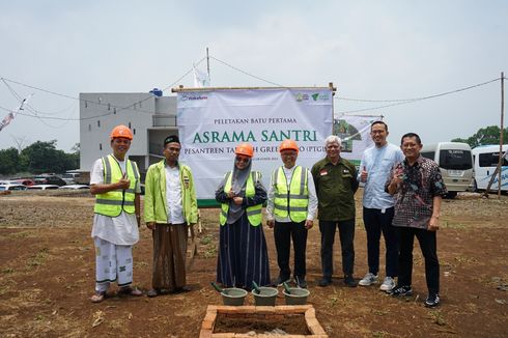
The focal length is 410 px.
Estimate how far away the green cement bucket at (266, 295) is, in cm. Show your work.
Endpoints: (251, 292), (278, 292)
Physical size ≈ 23.7 cm
Size in the image = 278 − 251 = 27 px
Distance = focal length × physical size / size in the image = 410 × 23.7 / 27 = 359.9 cm
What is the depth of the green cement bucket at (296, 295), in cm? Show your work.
Endpoints: (283, 292), (310, 292)
Physical size ≈ 24.0 cm
Size in the image = 310 − 283 = 27 px
Distance = focal length × physical size / size in the image = 410 × 24.0 / 27 = 364.4 cm
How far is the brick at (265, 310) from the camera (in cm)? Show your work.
Endpoints: (256, 310), (274, 310)
Physical size ≈ 15.4 cm
Size in the image = 274 − 256 = 18 px
Distance = focal length × physical size / size in the image = 410 × 15.4 / 18 = 350.8 cm
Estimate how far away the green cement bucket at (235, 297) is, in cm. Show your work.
Endpoints: (220, 293), (247, 293)
Physical size ≈ 23.9 cm
Size in the image = 247 − 220 = 27 px
Distance = focal length × physical size / size in the image = 410 × 23.9 / 27 = 362.9 cm
